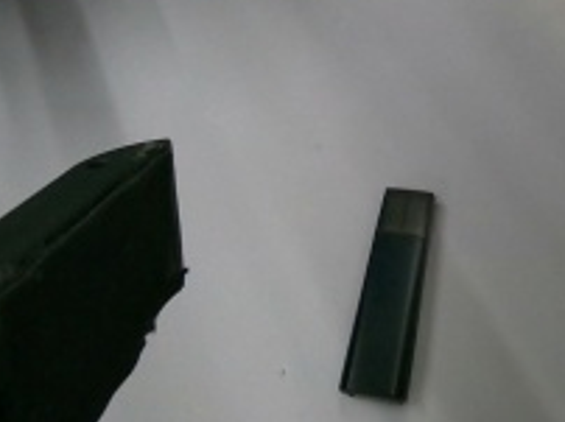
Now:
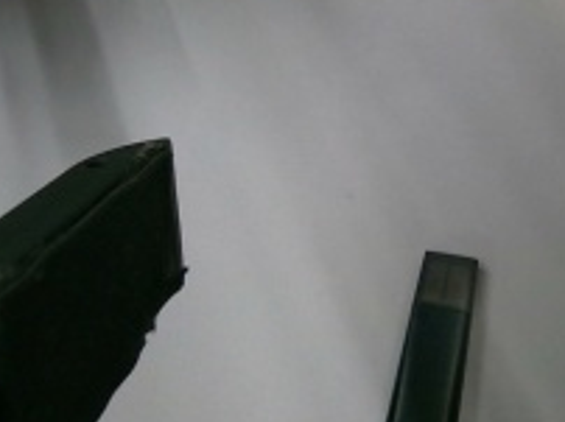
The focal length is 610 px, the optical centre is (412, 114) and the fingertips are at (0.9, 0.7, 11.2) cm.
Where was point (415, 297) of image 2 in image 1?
[376, 231]
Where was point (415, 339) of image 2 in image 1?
[374, 263]
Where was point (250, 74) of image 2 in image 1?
[228, 49]
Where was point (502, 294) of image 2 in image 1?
[459, 224]
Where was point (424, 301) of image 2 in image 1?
[384, 231]
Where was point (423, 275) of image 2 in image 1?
[384, 209]
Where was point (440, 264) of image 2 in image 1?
[399, 198]
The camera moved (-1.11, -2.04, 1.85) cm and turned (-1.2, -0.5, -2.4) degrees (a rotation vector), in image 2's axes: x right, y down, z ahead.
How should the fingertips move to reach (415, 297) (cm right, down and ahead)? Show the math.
In image 1: (376, 231)
Lens distortion: small
Without the rotation = (376, 231) rotated by (1.2, 0.5, 2.4) degrees = (377, 216)
Shift in y = 216 - 297 = -81 px
Pixels from centre = 216 - 114 = 102 px
Depth = (focal length * move down - pixels from centre * move ahead) / shift = (610 * (-2.04) - 102 * 1.85) / (-81) = (-1244.4 - 188.7) / (-81) = -1433.1 / (-81) = 17.7 cm
Right of the camera = (x - centre x) * depth / focal length = (415 - 412) * 17.7 / 610 = 0.1 cm
Down from the camera = (y - centre y) * depth / focal length = (297 - 114) * 17.7 / 610 = 5.3 cm
From the fingertips = (right, down, depth) - fingertips = (0.1, 5.3, 17.7) - (0.9, 0.7, 11.2) = (-0.8, 4.6, 6.5) cm
Between the fingers? no
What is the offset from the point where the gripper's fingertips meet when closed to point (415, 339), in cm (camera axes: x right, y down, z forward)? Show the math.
In image 1: (374, 263)
Lens distortion: small
Without the rotation = (374, 263) rotated by (1.2, 0.5, 2.4) degrees = (374, 248)
Shift in y = 248 - 339 = -91 px
Pixels from centre = 248 - 114 = 134 px
Depth = (focal length * move down - pixels from centre * move ahead) / shift = (610 * (-2.04) - 134 * 1.85) / (-91) = (-1244.4 - 247.9) / (-91) = -1492.3 / (-91) = 16.4 cm
Right of the camera = (x - centre x) * depth / focal length = (415 - 412) * 16.4 / 610 = 0.1 cm
Down from the camera = (y - centre y) * depth / focal length = (339 - 114) * 16.4 / 610 = 6.0 cm
From the fingertips = (right, down, depth) - fingertips = (0.1, 6.0, 16.4) - (0.9, 0.7, 11.2) = (-0.8, 5.3, 5.2) cm
Between the fingers? no
